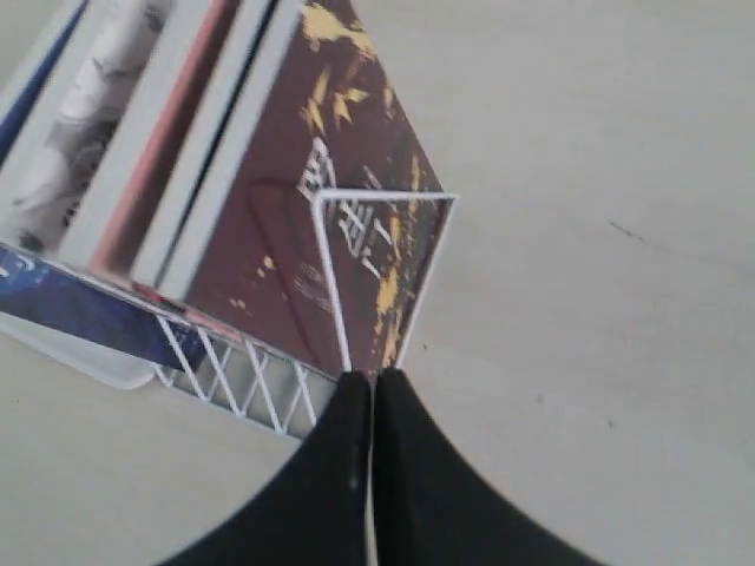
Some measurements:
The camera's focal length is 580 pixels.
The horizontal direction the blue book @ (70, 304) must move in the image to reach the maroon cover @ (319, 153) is right.
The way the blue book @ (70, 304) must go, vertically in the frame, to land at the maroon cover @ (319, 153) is up.
